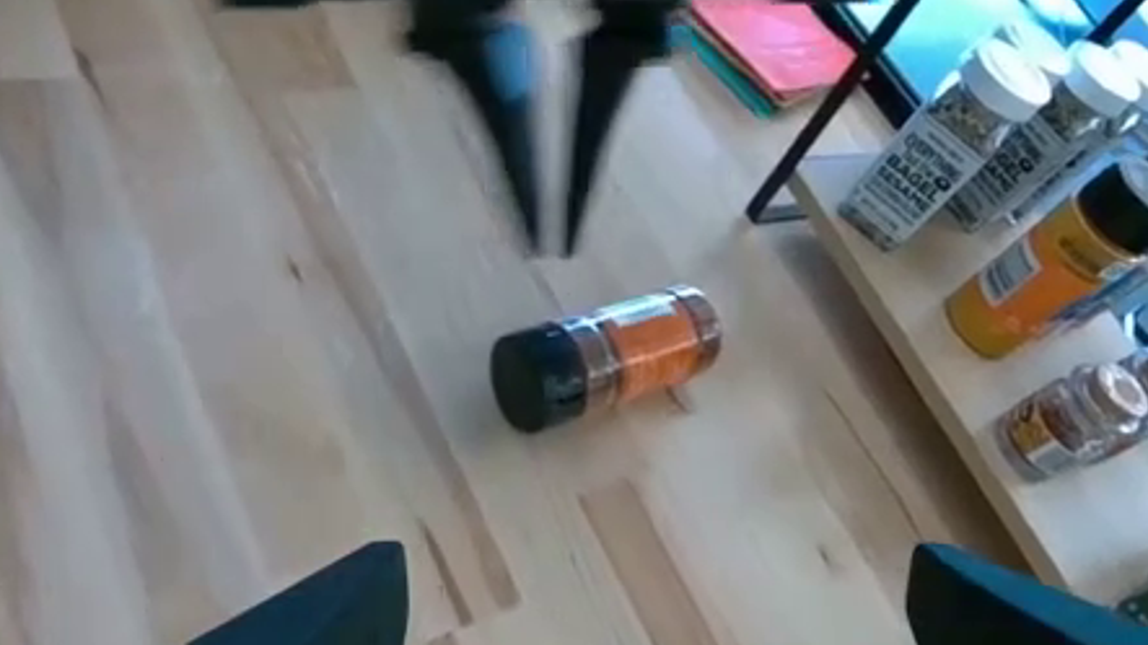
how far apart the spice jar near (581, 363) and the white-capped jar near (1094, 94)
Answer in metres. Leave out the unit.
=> 0.325
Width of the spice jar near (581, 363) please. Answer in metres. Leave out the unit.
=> 0.041
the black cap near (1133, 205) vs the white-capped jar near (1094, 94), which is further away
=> white-capped jar
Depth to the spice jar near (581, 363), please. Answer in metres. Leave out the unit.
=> 0.347
